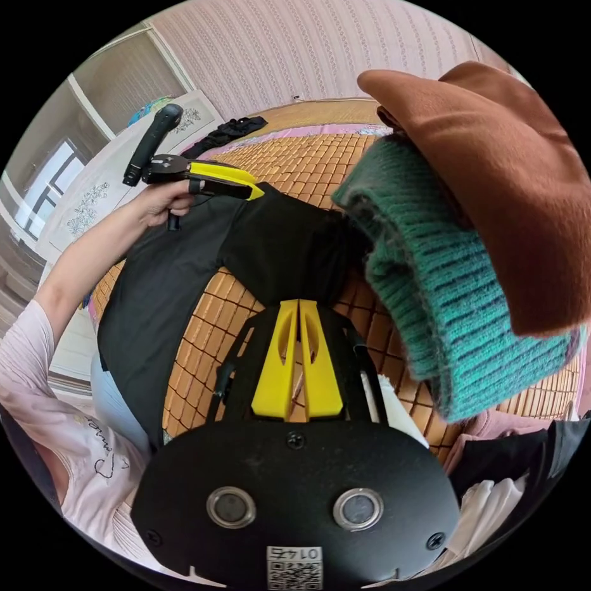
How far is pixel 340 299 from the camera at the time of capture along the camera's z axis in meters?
0.267

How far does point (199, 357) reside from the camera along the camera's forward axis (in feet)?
0.962

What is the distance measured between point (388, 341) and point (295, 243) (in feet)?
0.752

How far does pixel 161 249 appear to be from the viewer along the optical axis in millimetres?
472

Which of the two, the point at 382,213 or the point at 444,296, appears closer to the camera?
the point at 444,296

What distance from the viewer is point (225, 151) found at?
777 millimetres

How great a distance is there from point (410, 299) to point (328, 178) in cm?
40.9

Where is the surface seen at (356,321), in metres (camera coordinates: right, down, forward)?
(0.089, 0.037, 0.248)

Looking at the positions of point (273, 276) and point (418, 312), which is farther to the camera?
point (273, 276)

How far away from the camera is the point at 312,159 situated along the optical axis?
1.498 ft

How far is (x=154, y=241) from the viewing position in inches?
20.11

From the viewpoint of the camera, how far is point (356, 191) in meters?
0.126

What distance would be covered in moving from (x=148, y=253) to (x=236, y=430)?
695mm

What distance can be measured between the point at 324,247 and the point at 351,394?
0.269 meters

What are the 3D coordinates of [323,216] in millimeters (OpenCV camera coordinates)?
(55, -156, 331)

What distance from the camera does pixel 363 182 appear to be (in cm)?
13.1

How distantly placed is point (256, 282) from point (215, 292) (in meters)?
0.099

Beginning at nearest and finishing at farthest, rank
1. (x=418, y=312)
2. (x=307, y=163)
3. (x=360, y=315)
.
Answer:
1. (x=418, y=312)
2. (x=360, y=315)
3. (x=307, y=163)

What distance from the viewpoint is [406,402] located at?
0.604ft

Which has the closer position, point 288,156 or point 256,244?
point 256,244

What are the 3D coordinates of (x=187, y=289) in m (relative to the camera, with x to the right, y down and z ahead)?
(-0.250, -0.016, 0.369)

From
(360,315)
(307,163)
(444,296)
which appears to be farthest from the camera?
(307,163)

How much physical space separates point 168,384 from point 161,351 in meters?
0.076
